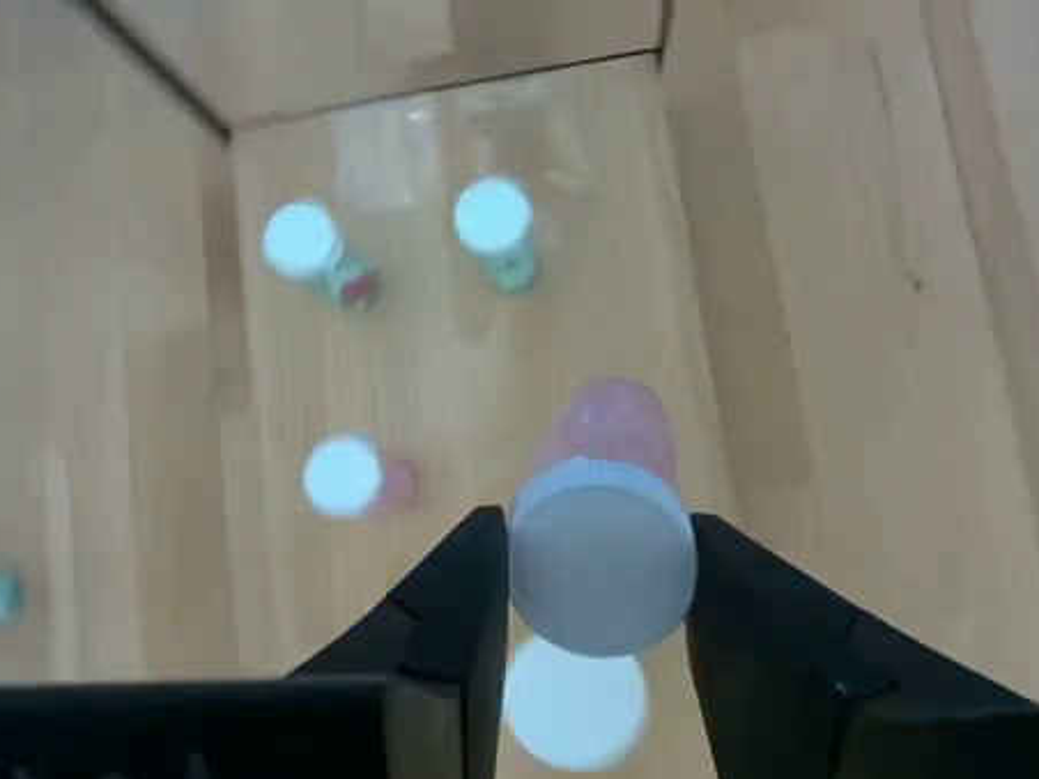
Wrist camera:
**Sweeping your gaze up the frame from its lower edge, which would you notice first, the small pink bottle at (x=362, y=481) or the white cap at (x=299, y=233)?**
the small pink bottle

**If a waterline drawn on the image rose steadily from its bottom edge, which of the white cap at (x=299, y=233) or the small pink bottle at (x=362, y=481) would it reach first?**
the small pink bottle

